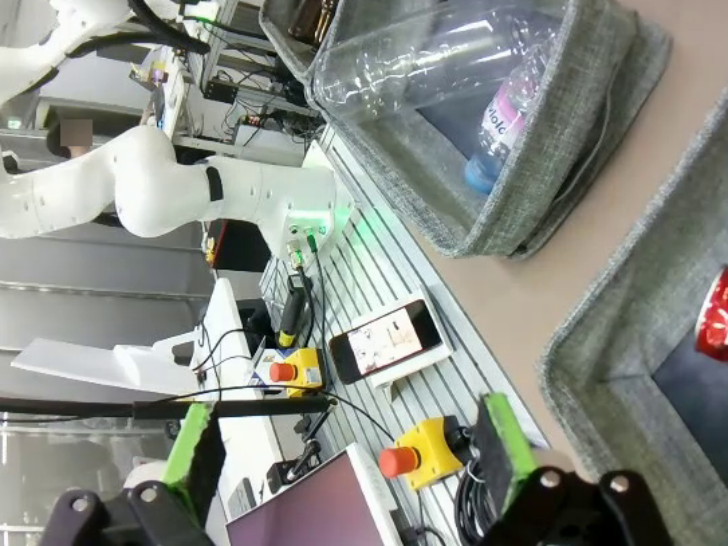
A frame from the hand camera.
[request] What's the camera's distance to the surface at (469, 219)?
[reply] ~38.9 centimeters
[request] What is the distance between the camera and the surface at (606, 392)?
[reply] ~28.3 centimeters
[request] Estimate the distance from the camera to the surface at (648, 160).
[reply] ~28.8 centimeters
